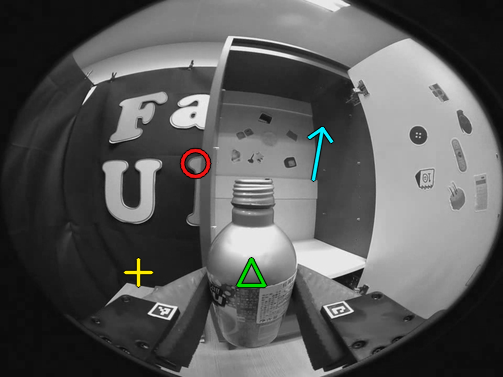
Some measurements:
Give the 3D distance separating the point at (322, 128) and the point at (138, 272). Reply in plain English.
Going straight from the point at (322, 128) to the point at (138, 272) covers 1.043 m.

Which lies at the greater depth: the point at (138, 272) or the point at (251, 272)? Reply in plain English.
Of the point at (138, 272) and the point at (251, 272), the more distant from the viewpoint is the point at (138, 272).

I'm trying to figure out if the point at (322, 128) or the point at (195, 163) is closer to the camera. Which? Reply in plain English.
The point at (322, 128) and the point at (195, 163) differ in depth, and the closer of them is the point at (322, 128).

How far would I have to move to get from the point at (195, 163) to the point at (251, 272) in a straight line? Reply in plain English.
The actual distance between the point at (195, 163) and the point at (251, 272) is close to 0.568 m.

